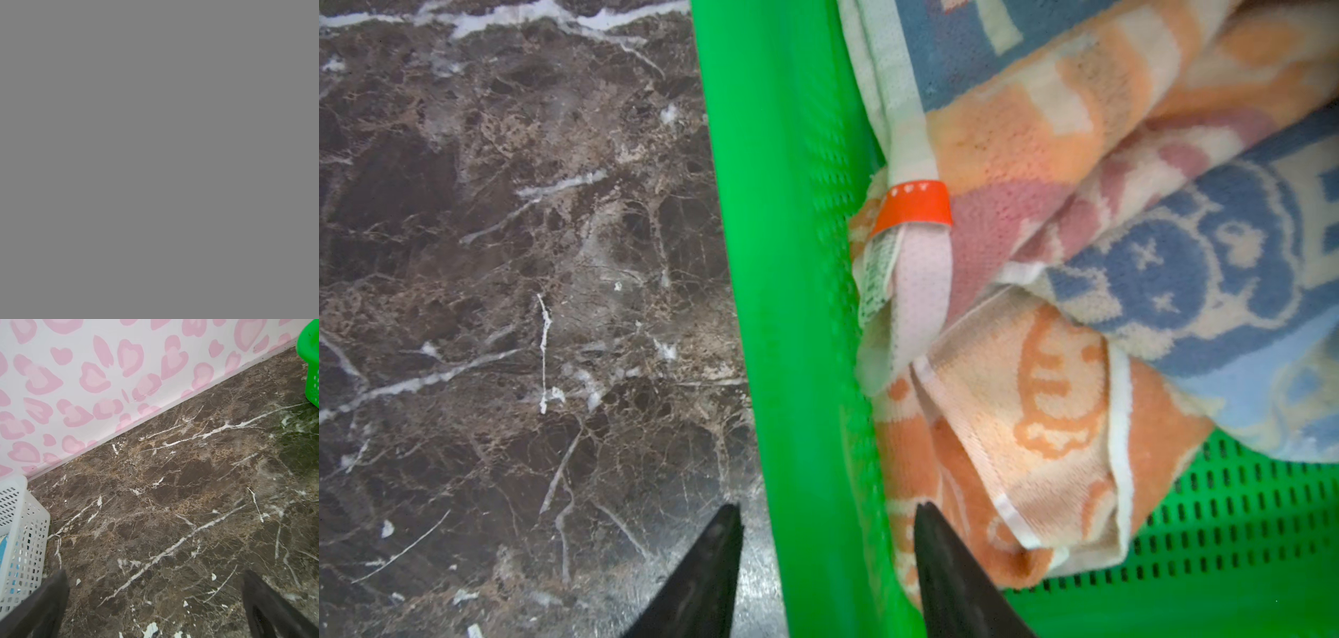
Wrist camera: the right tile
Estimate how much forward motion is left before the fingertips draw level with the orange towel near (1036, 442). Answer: 0.030 meters
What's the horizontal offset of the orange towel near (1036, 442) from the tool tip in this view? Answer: right: 0.073 meters
